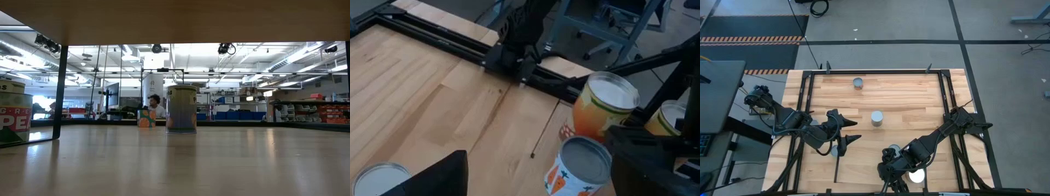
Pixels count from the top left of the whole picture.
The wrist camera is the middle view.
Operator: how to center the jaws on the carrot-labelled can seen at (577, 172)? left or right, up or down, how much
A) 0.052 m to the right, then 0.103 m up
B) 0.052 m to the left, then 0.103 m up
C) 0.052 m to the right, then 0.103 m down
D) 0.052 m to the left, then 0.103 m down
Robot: C) 0.052 m to the right, then 0.103 m down
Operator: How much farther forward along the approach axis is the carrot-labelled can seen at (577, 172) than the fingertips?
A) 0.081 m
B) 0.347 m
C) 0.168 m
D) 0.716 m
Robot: C) 0.168 m
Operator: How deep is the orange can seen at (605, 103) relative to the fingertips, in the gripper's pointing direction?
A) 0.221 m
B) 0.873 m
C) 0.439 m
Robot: A) 0.221 m
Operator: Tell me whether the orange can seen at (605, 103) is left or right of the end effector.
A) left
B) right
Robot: B) right
